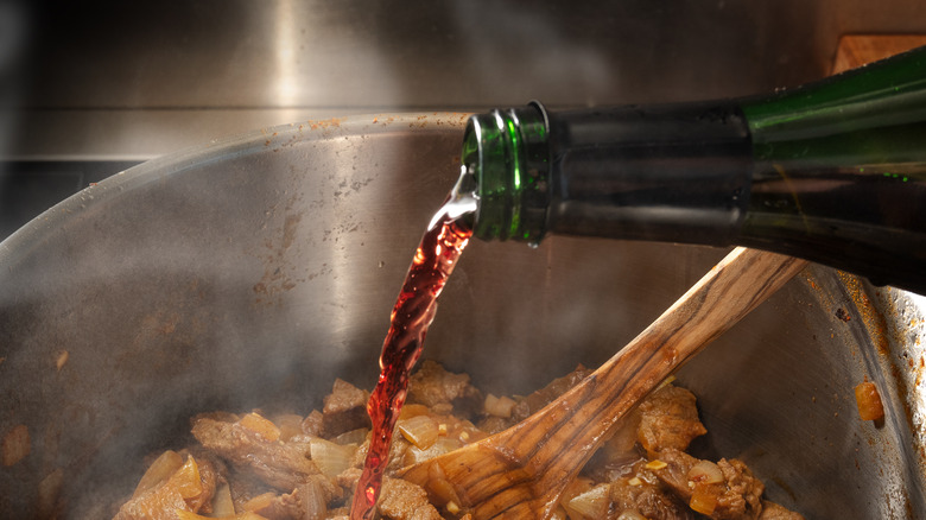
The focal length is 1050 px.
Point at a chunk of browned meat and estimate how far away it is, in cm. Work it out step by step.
Position in the image: (258, 454)
Edge pixels: (194, 425), (337, 489)
Size in pixels = √((337 − 194)² + (489 − 425)²) = 157 px
Actual size ≈ 5.0 cm
Distance = focal length × actual size ÷ size in pixels = 1050 × 5.0 ÷ 157 = 33.4 cm
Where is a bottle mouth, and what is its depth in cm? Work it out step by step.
Position in the image: (508, 172)
Edge pixels: (506, 109), (511, 239)
Size in pixels = √((511 − 506)² + (239 − 109)²) = 130 px
Actual size ≈ 2.6 cm
Distance = focal length × actual size ÷ size in pixels = 1050 × 2.6 ÷ 130 = 21.0 cm
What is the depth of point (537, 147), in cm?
20.4
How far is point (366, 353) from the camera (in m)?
0.37
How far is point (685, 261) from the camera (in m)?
0.34
